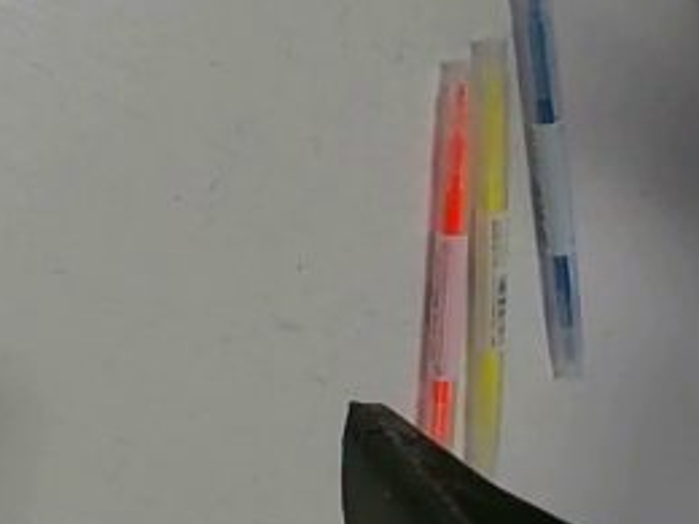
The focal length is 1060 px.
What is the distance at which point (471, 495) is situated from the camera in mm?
109

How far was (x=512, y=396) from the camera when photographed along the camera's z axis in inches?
15.32

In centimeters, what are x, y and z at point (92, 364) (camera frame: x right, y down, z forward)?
(-6.5, 2.6, 26.2)

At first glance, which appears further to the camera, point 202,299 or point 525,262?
point 525,262

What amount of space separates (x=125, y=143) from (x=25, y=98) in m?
0.030

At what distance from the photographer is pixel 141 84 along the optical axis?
0.833 ft

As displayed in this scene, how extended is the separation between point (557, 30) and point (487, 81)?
0.036m

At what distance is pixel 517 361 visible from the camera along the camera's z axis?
0.387 metres

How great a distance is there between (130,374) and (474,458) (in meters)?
0.153

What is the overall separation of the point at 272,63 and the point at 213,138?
0.086 feet

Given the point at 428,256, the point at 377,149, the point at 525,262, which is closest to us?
the point at 377,149

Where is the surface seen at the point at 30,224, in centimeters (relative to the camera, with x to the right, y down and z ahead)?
(-7.5, -0.9, 24.1)

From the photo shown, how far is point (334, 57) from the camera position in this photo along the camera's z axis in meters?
0.295

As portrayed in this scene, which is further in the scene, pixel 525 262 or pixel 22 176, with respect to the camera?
pixel 525 262

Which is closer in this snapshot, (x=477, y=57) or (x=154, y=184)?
(x=154, y=184)

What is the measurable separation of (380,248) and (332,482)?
0.075 m

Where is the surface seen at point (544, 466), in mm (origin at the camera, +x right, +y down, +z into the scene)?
(71, 77, 414)

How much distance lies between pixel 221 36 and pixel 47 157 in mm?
57

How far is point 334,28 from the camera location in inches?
11.54

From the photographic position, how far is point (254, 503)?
1.027ft

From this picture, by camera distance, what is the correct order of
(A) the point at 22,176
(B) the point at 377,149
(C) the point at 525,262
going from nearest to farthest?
(A) the point at 22,176 → (B) the point at 377,149 → (C) the point at 525,262

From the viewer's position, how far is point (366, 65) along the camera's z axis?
304 millimetres

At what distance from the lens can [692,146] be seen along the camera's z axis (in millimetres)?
429
